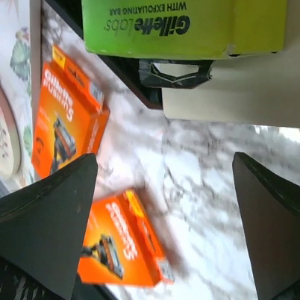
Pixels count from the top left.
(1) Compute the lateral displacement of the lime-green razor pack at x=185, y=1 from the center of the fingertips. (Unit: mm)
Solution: right: 10 mm
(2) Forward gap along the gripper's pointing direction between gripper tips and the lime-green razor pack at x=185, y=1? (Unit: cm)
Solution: 3 cm
